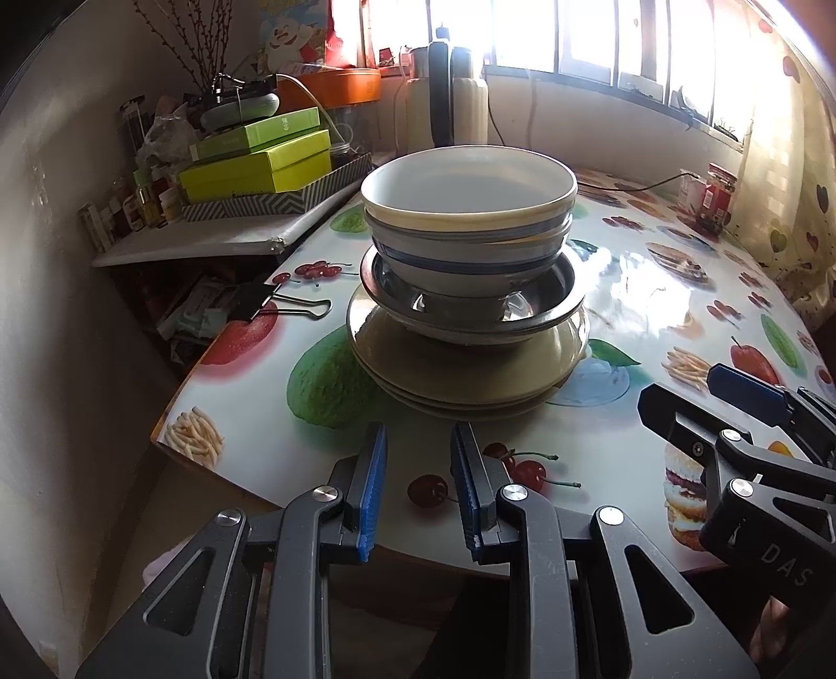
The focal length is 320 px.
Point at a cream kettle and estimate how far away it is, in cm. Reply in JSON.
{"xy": [445, 85], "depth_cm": 32.2}
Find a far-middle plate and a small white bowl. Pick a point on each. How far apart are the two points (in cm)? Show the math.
Far-middle plate: at (431, 369), depth ≈ 15.8 cm
Small white bowl: at (460, 189), depth ≈ 17.4 cm
Gap in the image plane ≈ 10.7 cm
Depth gap = 17.4 - 15.8 = 1.6 cm
Distance = √(gap in the image plane² + depth gap²) = √(10.7² + 1.6²) = 10.8 cm
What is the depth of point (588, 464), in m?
0.147
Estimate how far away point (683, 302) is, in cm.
23.8
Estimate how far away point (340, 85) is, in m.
0.426
